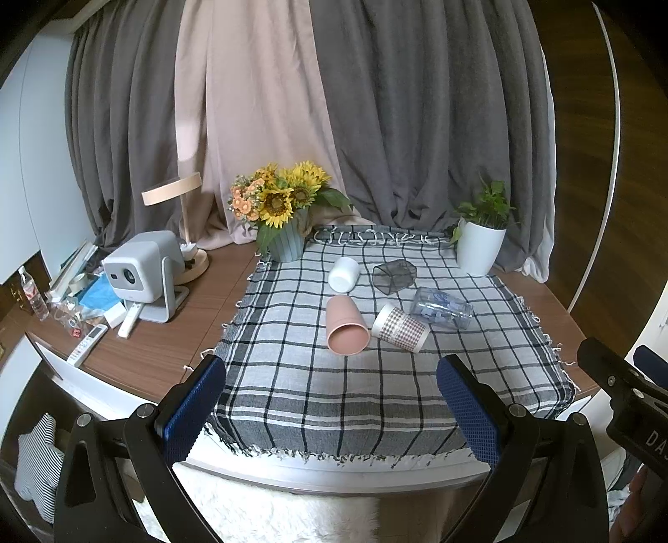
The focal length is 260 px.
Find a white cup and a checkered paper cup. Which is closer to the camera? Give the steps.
White cup: at (343, 273), depth ≈ 57.8 cm
Checkered paper cup: at (400, 328), depth ≈ 43.1 cm
Depths: 43.1 < 57.8
Closer to the camera: checkered paper cup
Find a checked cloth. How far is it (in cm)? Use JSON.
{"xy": [317, 401], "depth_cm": 37.1}
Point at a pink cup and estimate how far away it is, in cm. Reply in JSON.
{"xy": [345, 325], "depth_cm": 45.5}
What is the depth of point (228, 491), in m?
0.721
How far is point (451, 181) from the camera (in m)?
0.713
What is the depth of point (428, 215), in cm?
74.6
